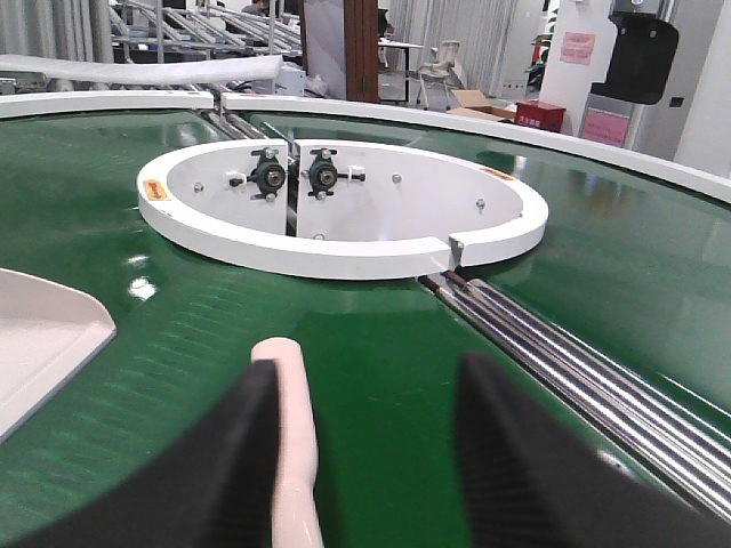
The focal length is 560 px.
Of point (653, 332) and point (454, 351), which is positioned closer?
point (454, 351)

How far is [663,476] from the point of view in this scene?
43.1 cm

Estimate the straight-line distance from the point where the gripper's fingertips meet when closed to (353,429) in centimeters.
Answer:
33.6

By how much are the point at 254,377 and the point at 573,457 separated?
0.185ft

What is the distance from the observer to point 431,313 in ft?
2.032

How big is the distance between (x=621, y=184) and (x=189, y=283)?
3.336ft

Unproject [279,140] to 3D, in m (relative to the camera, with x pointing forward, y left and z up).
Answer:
(1.115, 0.173, 0.223)

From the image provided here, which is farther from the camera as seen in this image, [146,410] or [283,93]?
[283,93]

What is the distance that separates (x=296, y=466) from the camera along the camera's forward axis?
318mm

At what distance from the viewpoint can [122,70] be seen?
1.956 meters

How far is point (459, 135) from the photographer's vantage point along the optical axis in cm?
160.8

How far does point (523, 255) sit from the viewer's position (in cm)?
82.2

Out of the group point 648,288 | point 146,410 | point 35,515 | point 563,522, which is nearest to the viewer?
point 563,522

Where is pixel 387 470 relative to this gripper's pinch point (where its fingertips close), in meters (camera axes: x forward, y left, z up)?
(0.283, -0.015, -0.125)

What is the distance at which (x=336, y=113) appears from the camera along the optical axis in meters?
1.687

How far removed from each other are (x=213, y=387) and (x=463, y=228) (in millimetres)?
722

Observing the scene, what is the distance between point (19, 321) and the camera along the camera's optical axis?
0.516 metres

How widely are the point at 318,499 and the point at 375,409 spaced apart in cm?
10.3

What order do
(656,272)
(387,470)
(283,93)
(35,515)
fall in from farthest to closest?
(283,93), (656,272), (387,470), (35,515)

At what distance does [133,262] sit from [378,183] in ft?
2.053

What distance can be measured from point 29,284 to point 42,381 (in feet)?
0.357

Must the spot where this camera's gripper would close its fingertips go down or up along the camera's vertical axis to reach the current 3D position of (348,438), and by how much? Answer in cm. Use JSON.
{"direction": "down", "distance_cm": 11.1}

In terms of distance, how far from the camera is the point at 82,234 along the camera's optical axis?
711 millimetres

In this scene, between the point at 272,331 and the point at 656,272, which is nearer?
the point at 272,331

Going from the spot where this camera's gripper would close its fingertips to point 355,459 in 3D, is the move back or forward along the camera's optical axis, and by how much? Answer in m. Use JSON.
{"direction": "forward", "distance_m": 0.290}

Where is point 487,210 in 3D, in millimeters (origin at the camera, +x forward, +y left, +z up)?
(1055, -225, 81)

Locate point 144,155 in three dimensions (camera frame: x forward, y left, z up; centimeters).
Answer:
(106.0, 41.6, 18.4)
